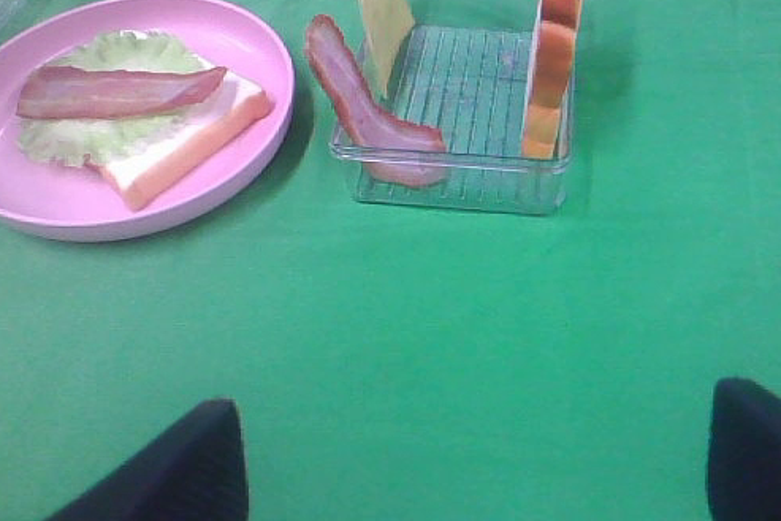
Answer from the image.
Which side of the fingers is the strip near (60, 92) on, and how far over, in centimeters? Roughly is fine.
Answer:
23 centimeters to the left
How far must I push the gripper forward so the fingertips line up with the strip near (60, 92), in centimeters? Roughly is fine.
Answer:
about 38 centimeters
